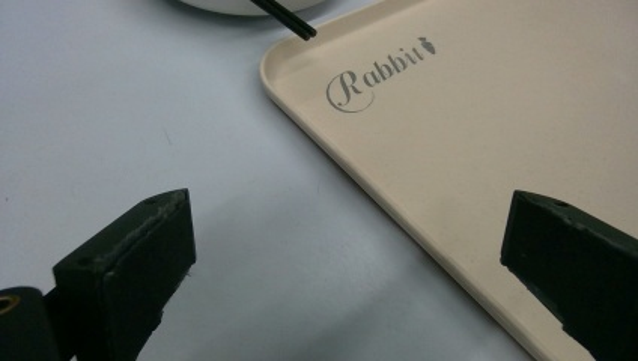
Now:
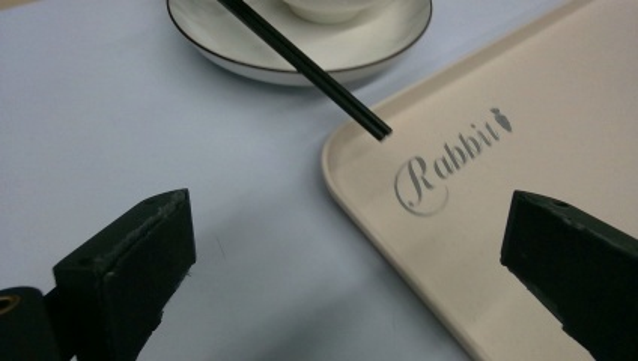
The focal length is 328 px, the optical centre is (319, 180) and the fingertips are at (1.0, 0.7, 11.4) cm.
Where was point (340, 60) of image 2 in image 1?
out of view
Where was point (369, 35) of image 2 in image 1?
out of view
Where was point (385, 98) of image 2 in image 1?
[321, 23]
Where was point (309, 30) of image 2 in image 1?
out of view
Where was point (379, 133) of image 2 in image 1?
[306, 33]
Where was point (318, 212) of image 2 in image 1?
[256, 112]
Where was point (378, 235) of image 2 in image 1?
[309, 123]
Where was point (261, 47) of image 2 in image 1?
out of view
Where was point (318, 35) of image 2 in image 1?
out of view
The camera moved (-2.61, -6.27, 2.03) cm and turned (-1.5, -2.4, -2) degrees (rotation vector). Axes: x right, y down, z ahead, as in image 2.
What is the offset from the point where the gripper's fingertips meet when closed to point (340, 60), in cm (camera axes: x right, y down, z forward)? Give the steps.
Match in image 1: out of view, so can't triangulate
Depth ≈ 22.3 cm
Right of the camera = (x − centre x) × depth ÷ focal length = (340 − 319) × 22.3 ÷ 328 = 1.4 cm
Down from the camera = (y − centre y) × depth ÷ focal length = (60 − 180) × 22.3 ÷ 328 = -8.2 cm
From the fingertips = (right, down, depth) − fingertips = (1.4, -8.2, 22.3) − (1.0, 0.7, 11.4) = (0.4, -8.9, 10.9) cm
Would closing now pinch that exact spot? no
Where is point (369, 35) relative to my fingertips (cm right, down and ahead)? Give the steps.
Match in image 1: out of view, so can't triangulate
Depth ≈ 23.9 cm
Right of the camera = (x − centre x) × depth ÷ focal length = (369 − 319) × 23.9 ÷ 328 = 3.6 cm
Down from the camera = (y − centre y) × depth ÷ focal length = (35 − 180) × 23.9 ÷ 328 = -10.6 cm
From the fingertips = (right, down, depth) − fingertips = (3.6, -10.6, 23.9) − (1.0, 0.7, 11.4) = (2.6, -11.3, 12.5) cm
Would closing now pinch that exact spot? no
